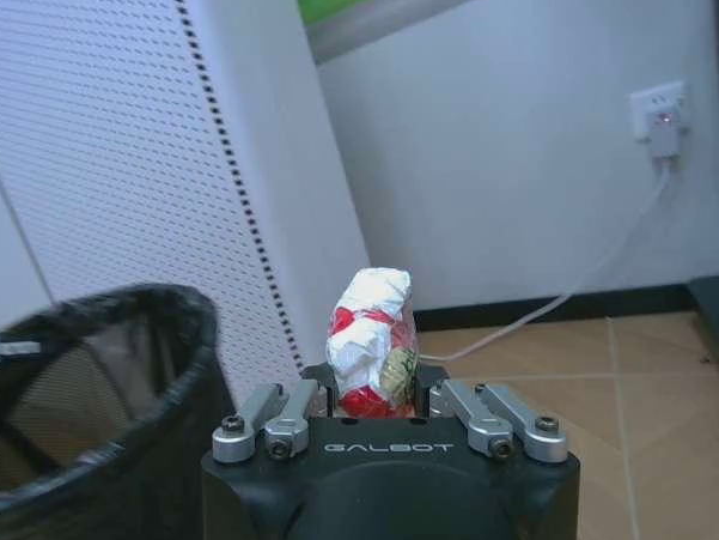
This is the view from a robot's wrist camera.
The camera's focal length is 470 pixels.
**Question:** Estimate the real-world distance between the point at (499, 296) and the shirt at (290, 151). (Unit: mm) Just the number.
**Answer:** not in the image

**Question:** Give the depth of the point at (329, 254) relative to the camera. (Unit: mm) Just the number.
**Answer:** 774

